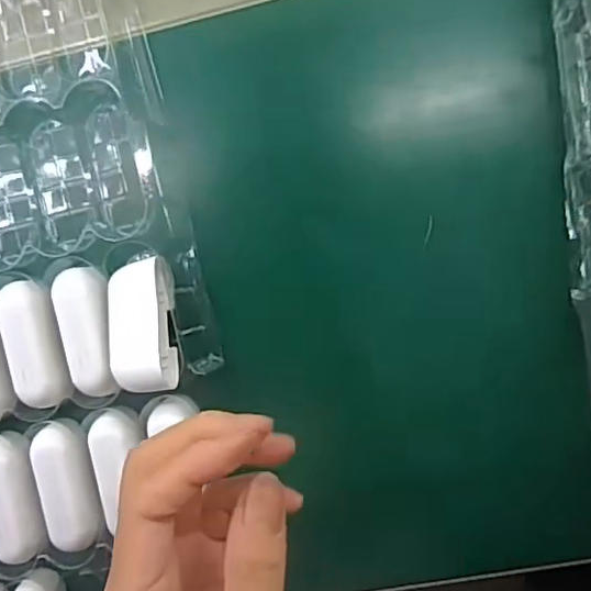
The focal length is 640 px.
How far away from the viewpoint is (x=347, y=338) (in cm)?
34.6

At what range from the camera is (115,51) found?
12.74 inches

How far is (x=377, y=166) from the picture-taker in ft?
1.12

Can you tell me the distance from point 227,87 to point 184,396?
0.16 metres

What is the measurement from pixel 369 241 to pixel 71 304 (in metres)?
0.15

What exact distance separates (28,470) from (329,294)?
0.583 ft

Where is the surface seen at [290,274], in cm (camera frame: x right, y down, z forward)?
(-0.5, -1.0, 34.2)

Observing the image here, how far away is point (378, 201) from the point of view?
0.34 m

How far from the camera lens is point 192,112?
0.33m

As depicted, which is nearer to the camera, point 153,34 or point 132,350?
point 132,350

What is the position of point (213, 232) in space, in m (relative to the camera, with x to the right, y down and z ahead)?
(-0.044, -0.032, 0.330)

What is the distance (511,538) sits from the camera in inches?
13.06

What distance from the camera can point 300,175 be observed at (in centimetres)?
34.0

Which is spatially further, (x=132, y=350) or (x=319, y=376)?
(x=319, y=376)

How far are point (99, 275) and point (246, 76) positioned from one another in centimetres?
12.6

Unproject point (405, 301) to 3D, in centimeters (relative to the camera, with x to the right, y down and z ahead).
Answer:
(5.6, 0.4, 34.5)

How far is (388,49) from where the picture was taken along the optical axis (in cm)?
33.7

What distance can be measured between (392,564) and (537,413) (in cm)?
10.7

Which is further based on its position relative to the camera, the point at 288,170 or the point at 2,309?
the point at 288,170

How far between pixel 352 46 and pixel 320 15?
0.02 metres

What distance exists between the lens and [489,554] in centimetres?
33.3
